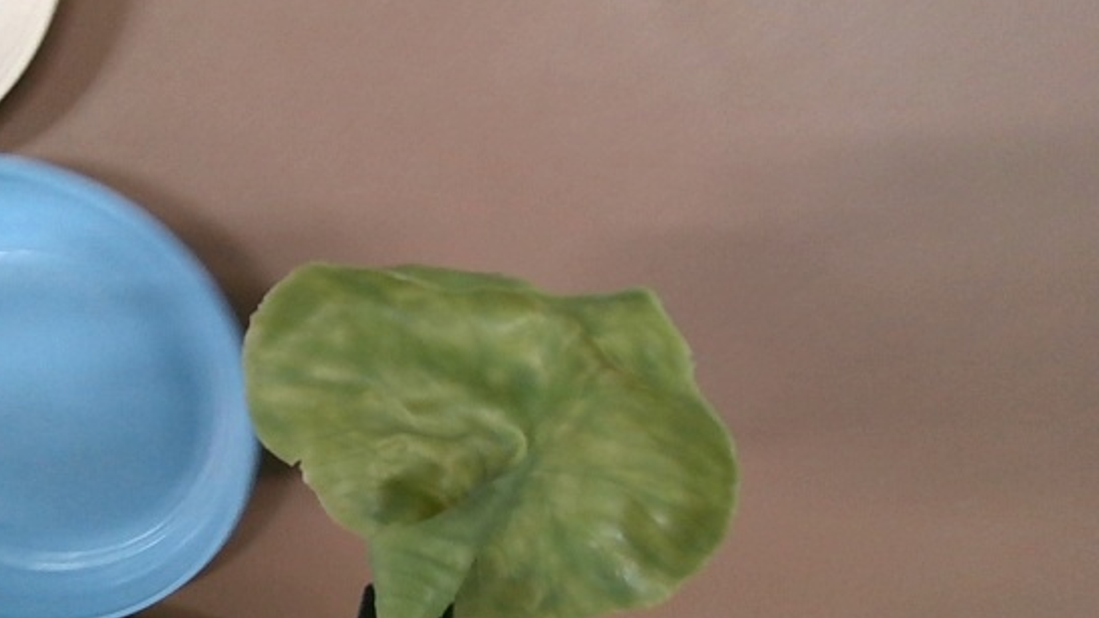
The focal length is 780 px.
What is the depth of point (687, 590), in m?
0.36
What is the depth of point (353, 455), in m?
0.14
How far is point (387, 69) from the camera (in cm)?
29.6
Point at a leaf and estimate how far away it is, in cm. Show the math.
Position in the image: (524, 451)
Edge pixels: (304, 476), (693, 383)
Span in the image = sqrt((693 - 304)^2 + (476 - 383)^2) = 400 px
Physical span: about 7.5 cm
Depth = focal length * physical span / span in the image = 780 * 7.5 / 400 = 14.6 cm
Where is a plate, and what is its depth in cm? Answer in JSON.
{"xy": [37, 445], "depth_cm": 33.2}
